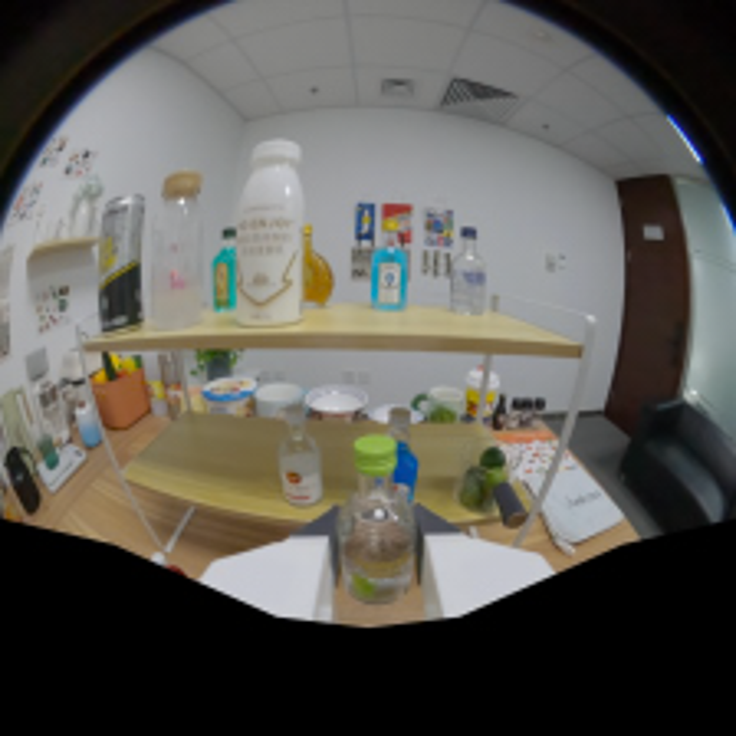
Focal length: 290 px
need distance the amber bottle at (317, 271) to the two-level wooden shelf at (353, 330)
(A) 14.2 centimeters (B) 7.6 centimeters
Answer: A
What's the z-distance of the tall white bottle at (271, 234) from the camera?
(A) 28.3 centimeters (B) 78.1 centimeters (C) 47.0 centimeters (D) 17.0 centimeters
Answer: D
From the viewpoint of this shot, is the amber bottle at (317, 271) under 38 centimeters away?
(A) No (B) Yes
Answer: B
Report the depth value at the label at (300, 484).
(A) 23.4 centimeters (B) 95.8 centimeters (C) 11.6 centimeters (D) 47.4 centimeters
Answer: A
